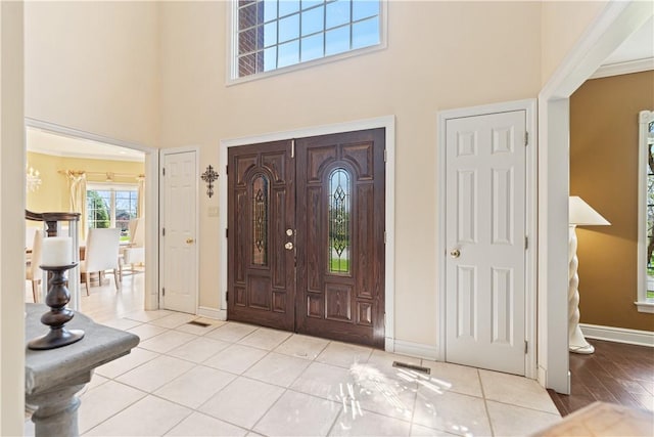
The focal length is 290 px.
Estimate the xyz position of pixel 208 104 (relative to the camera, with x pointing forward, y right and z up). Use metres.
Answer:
(3.58, -1.45, 1.39)

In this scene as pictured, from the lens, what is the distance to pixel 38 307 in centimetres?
135

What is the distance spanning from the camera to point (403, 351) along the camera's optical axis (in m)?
2.65

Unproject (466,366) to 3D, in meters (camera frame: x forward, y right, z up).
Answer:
(2.43, 1.16, -1.23)

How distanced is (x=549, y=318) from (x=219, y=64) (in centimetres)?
414

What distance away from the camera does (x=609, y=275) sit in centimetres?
291

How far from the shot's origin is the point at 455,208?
2.47 m

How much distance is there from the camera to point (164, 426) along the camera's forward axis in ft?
5.67

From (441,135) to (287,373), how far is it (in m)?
2.34

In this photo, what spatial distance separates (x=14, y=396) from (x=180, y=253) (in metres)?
3.35

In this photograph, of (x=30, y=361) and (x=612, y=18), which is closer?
(x=30, y=361)

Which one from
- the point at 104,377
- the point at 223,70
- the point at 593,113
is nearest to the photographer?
the point at 104,377

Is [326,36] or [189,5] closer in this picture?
[326,36]

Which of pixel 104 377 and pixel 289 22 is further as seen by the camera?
pixel 289 22

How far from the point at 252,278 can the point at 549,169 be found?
2.93 metres

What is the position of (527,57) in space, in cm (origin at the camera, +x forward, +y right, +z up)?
(227, 156, 125)

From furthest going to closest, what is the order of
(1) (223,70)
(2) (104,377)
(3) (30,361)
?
(1) (223,70) > (2) (104,377) > (3) (30,361)

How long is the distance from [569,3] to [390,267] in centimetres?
216

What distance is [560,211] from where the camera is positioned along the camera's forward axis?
207 centimetres

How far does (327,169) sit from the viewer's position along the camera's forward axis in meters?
2.94

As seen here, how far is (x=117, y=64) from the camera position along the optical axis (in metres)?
3.49

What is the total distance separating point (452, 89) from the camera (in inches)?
98.3

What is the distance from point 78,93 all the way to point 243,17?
6.74 ft
